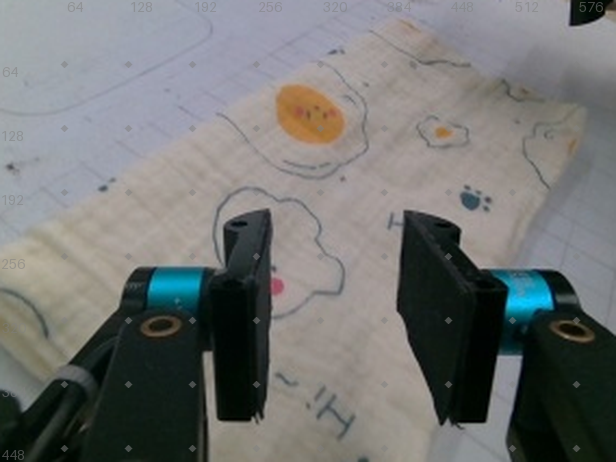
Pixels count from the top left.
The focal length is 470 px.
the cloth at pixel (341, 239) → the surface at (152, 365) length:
143 mm
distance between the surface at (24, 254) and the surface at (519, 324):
141 mm
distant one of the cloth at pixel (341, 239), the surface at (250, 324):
The cloth at pixel (341, 239)
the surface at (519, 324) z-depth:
77 mm
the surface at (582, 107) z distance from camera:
305 mm
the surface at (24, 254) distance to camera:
145 mm
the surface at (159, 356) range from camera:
61 mm
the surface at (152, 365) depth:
60 mm
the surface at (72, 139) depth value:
201 mm
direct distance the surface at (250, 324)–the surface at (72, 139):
167 mm
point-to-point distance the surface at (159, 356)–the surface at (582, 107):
326 mm
